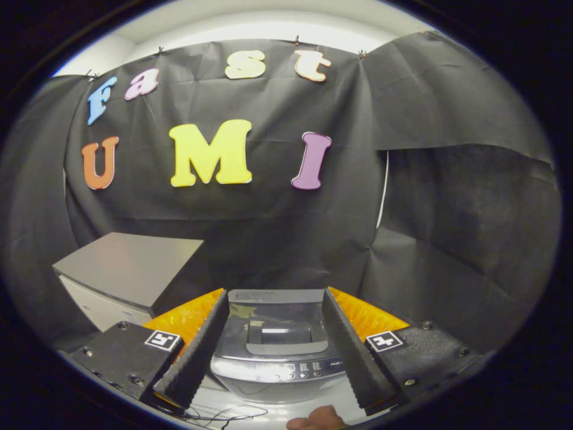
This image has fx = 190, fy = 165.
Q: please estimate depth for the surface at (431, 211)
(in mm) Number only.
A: 618
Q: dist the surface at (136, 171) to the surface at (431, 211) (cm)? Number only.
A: 132.0
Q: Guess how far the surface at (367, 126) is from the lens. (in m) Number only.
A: 0.761
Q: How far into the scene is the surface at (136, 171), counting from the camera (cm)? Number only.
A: 67.7
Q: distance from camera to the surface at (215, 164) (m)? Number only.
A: 0.725
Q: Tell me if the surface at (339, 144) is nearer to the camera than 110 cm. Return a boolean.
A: True
